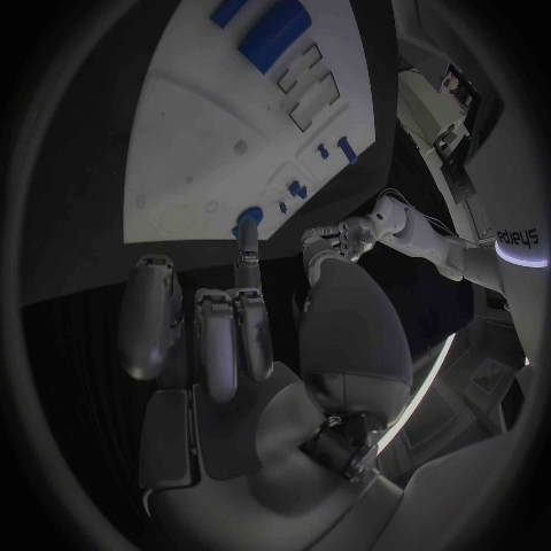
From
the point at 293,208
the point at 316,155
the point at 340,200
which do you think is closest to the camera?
the point at 316,155

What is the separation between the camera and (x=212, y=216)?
10.62 inches

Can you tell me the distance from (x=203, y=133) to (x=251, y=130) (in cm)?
5.7

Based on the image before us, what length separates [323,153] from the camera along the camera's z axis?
22.2 cm

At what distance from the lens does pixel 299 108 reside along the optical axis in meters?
0.141

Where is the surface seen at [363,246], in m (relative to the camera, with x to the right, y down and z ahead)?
(0.226, -0.057, 0.341)

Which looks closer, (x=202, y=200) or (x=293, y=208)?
(x=202, y=200)

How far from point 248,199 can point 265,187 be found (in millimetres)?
37

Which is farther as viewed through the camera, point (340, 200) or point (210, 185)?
point (340, 200)

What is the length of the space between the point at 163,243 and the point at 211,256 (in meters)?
0.156

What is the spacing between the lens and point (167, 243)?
25.7 centimetres

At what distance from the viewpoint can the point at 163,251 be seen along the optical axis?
270mm

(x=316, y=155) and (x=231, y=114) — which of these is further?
(x=316, y=155)

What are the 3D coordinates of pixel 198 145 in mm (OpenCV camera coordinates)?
(-81, -114, 135)

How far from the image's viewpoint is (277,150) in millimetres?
210

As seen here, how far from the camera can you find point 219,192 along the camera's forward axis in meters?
0.222

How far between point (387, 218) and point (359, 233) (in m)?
0.083

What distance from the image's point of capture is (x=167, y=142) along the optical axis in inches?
4.44

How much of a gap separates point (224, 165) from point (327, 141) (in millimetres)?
182

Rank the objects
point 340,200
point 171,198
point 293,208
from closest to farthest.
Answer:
1. point 171,198
2. point 293,208
3. point 340,200

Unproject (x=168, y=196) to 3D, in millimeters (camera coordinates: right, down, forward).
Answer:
(-148, -89, 179)

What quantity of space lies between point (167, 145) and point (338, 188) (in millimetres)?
435

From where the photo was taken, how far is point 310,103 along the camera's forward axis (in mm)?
142
